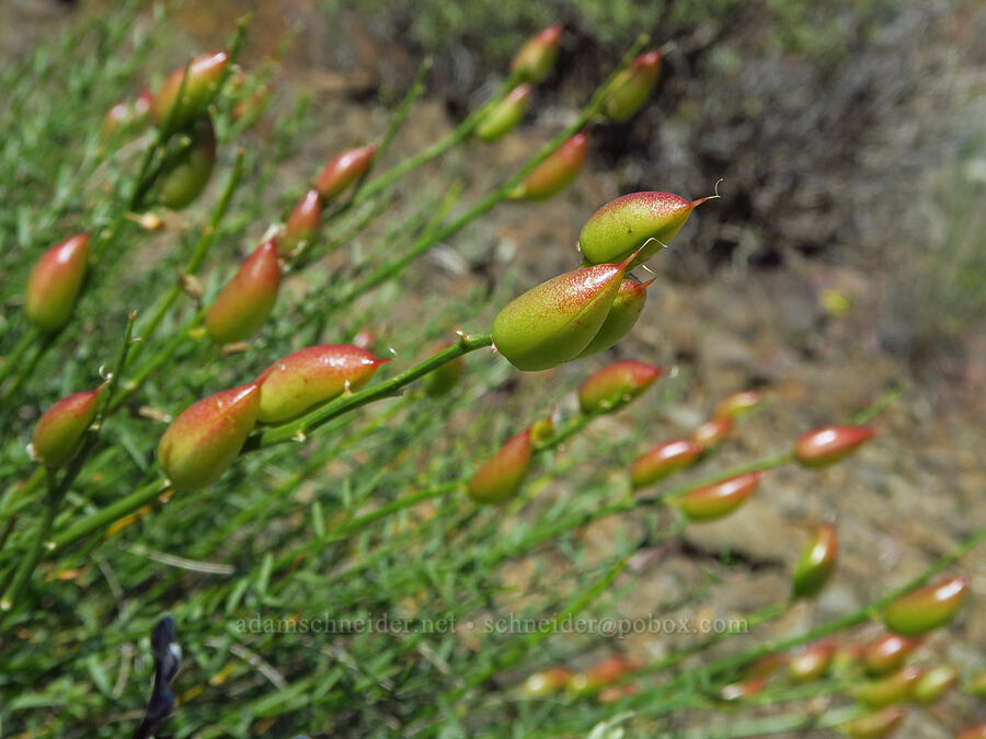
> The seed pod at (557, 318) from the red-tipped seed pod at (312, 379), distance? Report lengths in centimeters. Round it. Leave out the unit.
4
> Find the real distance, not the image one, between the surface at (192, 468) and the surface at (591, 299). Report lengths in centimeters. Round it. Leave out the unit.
7
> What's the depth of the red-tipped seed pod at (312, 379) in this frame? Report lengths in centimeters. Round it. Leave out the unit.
23
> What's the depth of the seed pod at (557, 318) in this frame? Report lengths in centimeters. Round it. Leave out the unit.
21
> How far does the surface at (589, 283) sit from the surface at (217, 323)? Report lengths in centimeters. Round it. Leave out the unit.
9
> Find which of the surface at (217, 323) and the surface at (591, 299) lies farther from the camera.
surface at (217, 323)
